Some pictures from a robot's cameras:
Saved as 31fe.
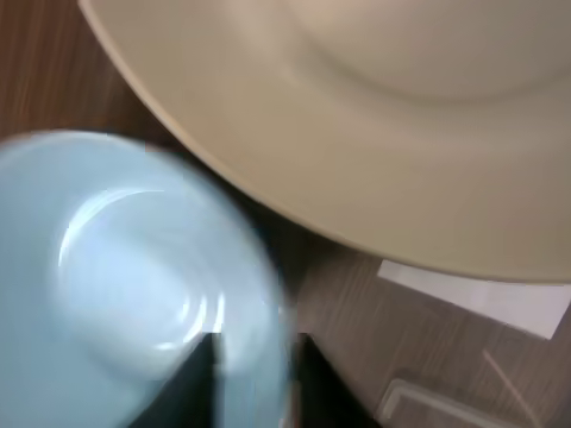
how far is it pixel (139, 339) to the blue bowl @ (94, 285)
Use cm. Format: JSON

{"result_cm": 2.7}

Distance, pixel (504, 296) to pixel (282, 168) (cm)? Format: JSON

{"result_cm": 11.9}

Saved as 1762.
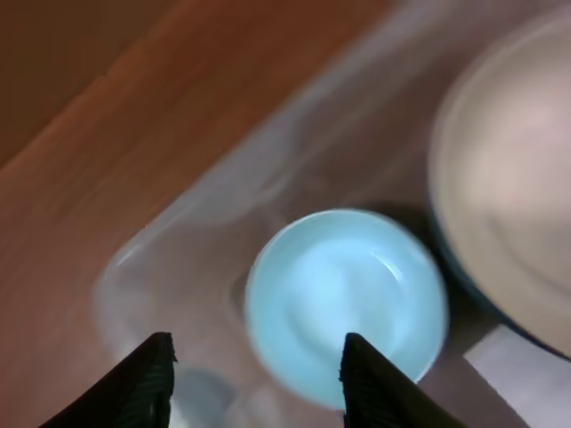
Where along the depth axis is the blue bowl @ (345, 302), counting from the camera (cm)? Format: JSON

{"result_cm": 27.2}

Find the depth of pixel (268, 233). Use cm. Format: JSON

{"result_cm": 31.8}

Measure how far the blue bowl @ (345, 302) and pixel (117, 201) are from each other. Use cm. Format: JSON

{"result_cm": 23.0}

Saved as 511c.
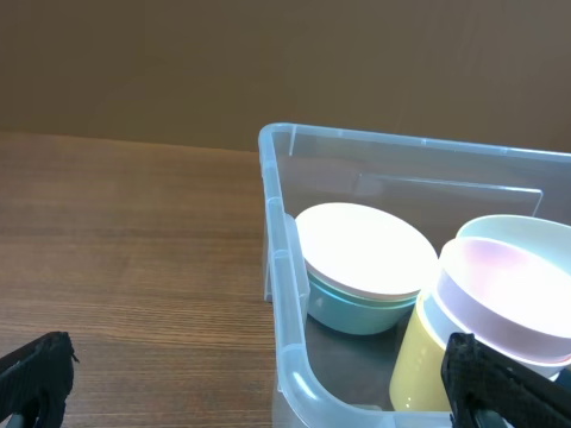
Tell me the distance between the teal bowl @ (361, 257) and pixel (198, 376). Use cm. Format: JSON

{"result_cm": 14.9}

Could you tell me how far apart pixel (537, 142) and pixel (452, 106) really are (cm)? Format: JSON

{"result_cm": 18.0}

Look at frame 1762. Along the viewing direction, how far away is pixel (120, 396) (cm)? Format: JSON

{"result_cm": 6.2}

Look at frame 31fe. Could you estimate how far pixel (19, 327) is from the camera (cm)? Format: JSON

{"result_cm": 13.0}

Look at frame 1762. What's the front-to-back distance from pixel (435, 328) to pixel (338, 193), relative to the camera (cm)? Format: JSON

{"result_cm": 8.8}

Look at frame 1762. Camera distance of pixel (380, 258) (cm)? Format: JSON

{"result_cm": 27.3}

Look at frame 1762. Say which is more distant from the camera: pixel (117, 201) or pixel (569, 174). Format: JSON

{"result": "pixel (117, 201)"}

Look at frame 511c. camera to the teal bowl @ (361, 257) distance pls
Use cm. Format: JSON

{"result_cm": 30.2}

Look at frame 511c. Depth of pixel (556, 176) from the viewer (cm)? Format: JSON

{"result_cm": 38.7}

